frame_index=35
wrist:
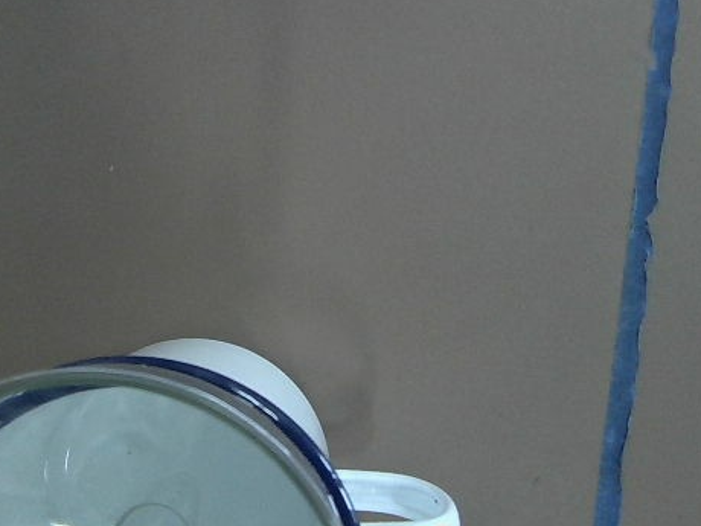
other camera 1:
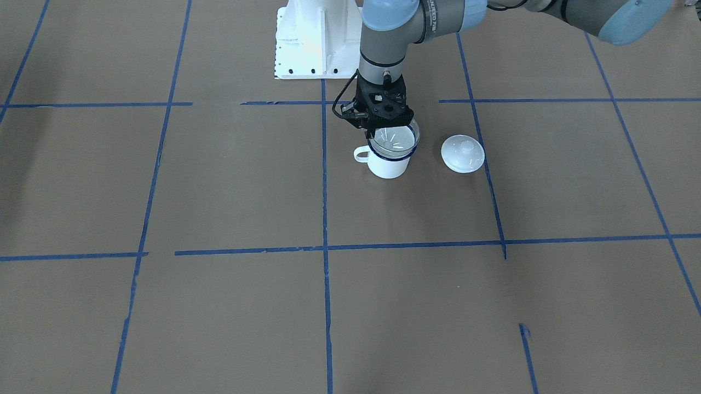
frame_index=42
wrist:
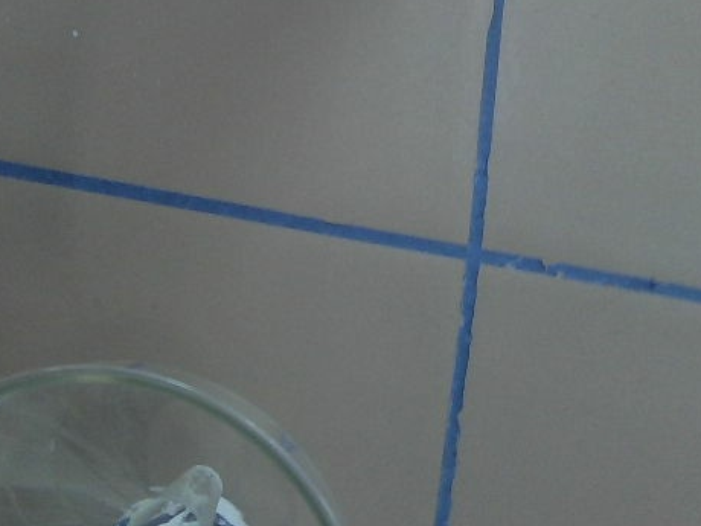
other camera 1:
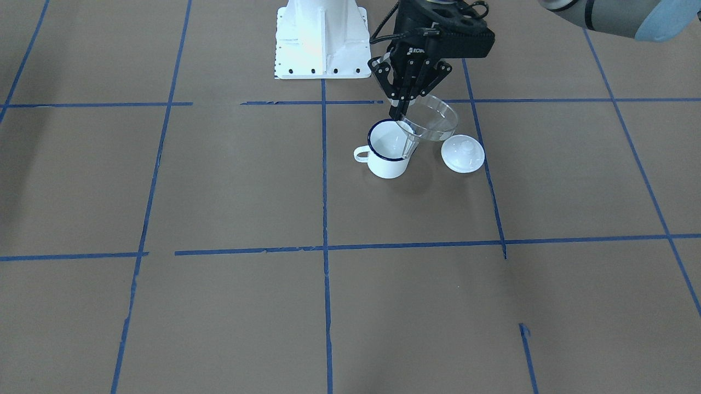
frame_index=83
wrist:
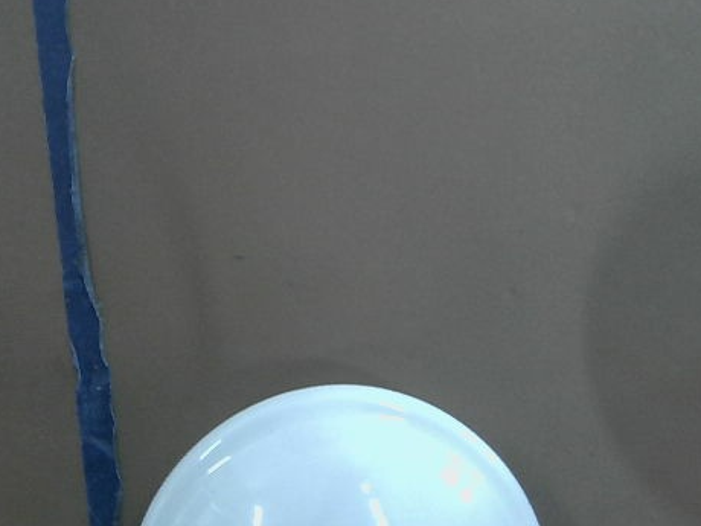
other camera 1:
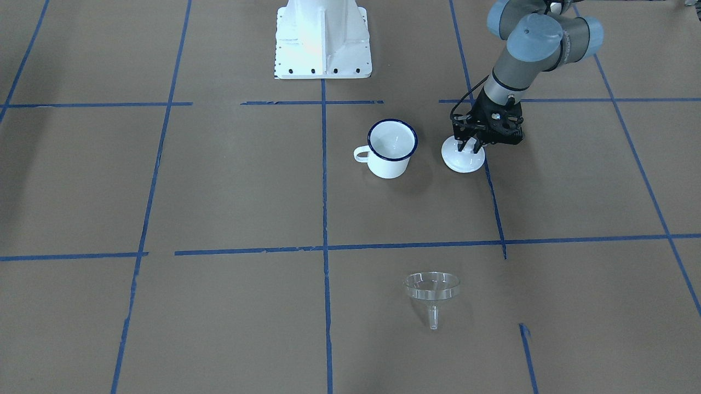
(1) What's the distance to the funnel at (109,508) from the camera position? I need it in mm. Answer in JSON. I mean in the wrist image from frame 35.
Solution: {"estimate_mm": 189}
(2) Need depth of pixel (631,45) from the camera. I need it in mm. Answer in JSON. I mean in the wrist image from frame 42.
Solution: {"estimate_mm": 528}
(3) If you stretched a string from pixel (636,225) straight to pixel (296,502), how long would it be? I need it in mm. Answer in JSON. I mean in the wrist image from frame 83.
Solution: {"estimate_mm": 122}
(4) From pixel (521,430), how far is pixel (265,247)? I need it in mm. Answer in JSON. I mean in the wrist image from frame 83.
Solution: {"estimate_mm": 87}
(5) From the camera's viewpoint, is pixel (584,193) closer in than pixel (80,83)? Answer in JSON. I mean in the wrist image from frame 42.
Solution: {"estimate": false}
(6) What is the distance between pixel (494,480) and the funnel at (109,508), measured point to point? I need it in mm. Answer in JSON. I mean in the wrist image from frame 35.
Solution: {"estimate_mm": 141}
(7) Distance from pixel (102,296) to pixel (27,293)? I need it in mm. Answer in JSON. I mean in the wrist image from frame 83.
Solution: {"estimate_mm": 20}
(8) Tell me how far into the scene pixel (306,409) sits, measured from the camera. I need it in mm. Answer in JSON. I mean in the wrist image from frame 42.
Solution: {"estimate_mm": 448}
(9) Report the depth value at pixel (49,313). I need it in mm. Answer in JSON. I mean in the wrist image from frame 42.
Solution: {"estimate_mm": 421}
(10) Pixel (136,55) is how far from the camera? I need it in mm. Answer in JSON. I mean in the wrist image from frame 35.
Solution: {"estimate_mm": 254}
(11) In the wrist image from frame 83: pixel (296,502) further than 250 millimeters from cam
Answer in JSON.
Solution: {"estimate": false}
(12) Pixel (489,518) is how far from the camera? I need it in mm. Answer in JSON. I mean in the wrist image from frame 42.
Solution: {"estimate_mm": 464}
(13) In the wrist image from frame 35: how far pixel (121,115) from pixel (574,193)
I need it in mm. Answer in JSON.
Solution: {"estimate_mm": 169}
